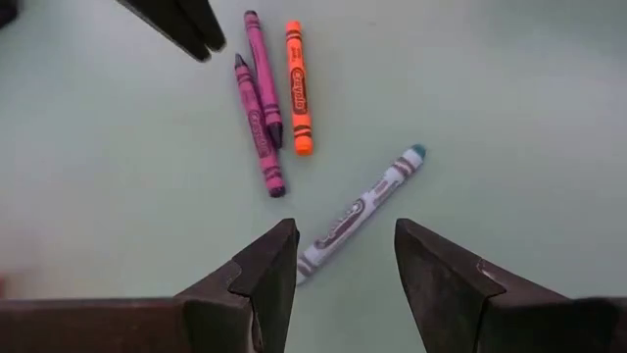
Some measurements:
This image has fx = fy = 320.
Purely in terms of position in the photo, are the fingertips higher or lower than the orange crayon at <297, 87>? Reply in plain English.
The fingertips are lower in the photo.
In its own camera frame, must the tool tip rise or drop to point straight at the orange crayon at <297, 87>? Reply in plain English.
Move the hand up.
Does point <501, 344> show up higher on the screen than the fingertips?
No.
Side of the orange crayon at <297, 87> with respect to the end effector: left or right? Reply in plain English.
left
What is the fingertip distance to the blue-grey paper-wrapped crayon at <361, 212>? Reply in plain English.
That's about 3.4 centimeters.
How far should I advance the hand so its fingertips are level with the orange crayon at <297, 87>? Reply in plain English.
I'd say 7.1 centimeters.
